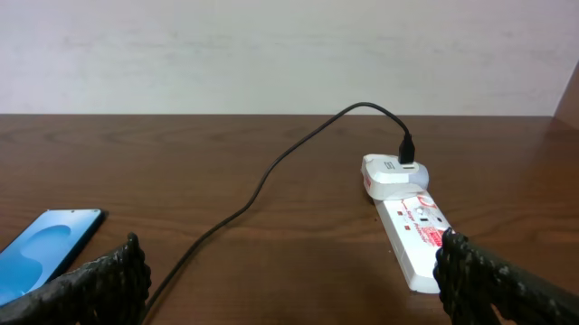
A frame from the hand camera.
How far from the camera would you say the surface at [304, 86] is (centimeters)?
59.1 cm
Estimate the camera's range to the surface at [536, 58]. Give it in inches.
22.1 in
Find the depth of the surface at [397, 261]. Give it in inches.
11.6 in
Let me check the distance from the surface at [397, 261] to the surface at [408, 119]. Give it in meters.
0.374 m
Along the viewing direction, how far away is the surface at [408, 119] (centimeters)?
59.1 cm
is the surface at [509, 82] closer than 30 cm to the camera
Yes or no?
No
